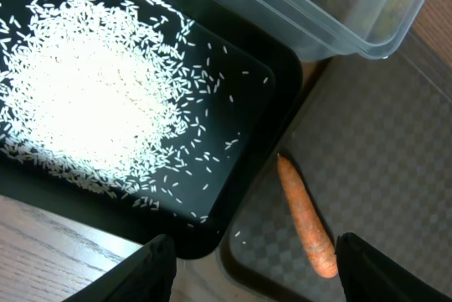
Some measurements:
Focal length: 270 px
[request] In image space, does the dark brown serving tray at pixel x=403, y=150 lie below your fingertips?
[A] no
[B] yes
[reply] A
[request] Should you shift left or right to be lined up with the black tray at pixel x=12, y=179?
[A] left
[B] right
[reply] A
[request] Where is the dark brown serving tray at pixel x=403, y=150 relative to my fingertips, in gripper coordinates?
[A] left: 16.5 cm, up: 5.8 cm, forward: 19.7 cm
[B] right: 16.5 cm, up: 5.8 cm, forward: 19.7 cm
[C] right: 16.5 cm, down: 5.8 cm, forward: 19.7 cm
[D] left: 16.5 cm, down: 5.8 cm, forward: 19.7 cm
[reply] C
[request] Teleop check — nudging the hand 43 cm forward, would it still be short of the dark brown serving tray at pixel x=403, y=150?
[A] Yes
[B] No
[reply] B
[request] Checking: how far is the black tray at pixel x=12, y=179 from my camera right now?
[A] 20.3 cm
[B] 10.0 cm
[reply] A
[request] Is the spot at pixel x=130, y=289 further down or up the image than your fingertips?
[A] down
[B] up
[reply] A
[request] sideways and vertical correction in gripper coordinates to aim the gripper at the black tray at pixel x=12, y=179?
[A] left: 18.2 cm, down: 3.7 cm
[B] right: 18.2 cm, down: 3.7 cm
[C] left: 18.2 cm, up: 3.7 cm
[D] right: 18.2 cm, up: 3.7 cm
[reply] A
